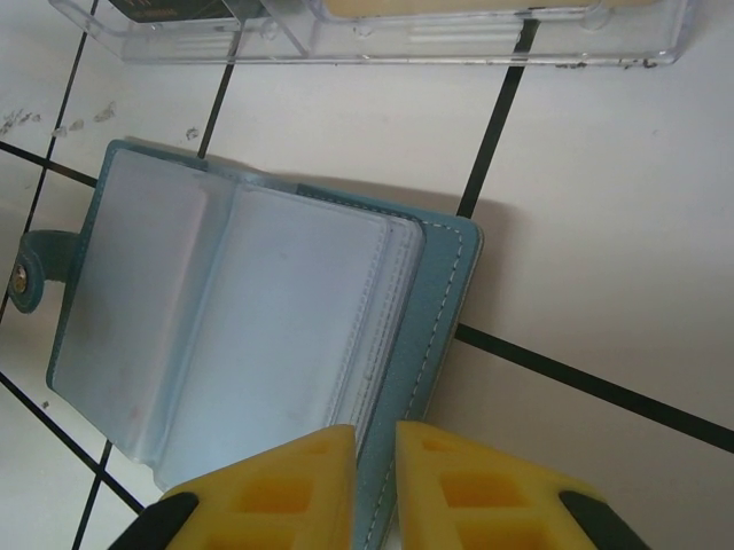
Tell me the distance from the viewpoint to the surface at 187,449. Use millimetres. 136 millimetres or so.
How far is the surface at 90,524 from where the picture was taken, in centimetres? 16.8 centimetres from the camera.
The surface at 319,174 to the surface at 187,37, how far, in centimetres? The distance is about 8.8 centimetres.
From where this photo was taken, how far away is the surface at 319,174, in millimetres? Its depth is about 135 millimetres.
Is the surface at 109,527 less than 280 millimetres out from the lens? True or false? True
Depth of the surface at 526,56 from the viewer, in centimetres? Roughly 11.0 centimetres from the viewpoint.
